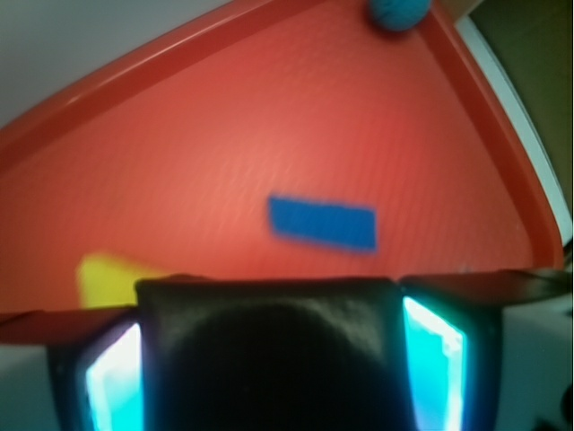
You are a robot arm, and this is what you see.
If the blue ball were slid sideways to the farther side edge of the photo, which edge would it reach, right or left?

left

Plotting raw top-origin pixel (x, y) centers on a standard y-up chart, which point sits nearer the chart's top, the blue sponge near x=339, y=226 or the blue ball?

the blue sponge

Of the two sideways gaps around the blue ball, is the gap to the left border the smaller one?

no

